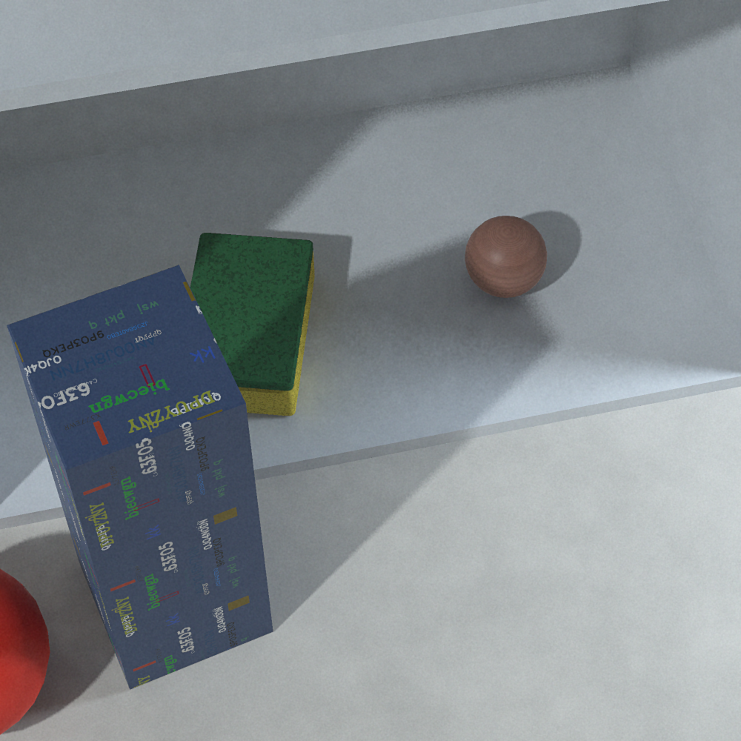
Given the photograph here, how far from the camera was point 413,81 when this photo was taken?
1.007m

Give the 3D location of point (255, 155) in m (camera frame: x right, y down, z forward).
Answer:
(-0.064, -0.120, 0.999)

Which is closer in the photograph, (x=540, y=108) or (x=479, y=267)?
(x=479, y=267)

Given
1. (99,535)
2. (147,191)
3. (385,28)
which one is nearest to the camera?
(385,28)

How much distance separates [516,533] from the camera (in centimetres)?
87.7

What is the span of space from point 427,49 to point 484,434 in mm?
227

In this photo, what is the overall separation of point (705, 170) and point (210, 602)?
35.2 cm

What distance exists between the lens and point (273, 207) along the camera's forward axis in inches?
38.52

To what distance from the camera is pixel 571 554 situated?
2.856ft

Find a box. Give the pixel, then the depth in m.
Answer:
[150, 470], 0.689 m

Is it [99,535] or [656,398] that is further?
[656,398]

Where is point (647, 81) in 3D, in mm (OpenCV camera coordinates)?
(156, -163, 1008)

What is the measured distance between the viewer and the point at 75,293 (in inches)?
37.27

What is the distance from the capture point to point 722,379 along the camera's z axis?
914 mm

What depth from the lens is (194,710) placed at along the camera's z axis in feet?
2.713

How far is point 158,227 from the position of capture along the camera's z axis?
0.971m

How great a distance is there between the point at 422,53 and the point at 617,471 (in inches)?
10.35

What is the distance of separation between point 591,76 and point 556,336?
18.5 cm
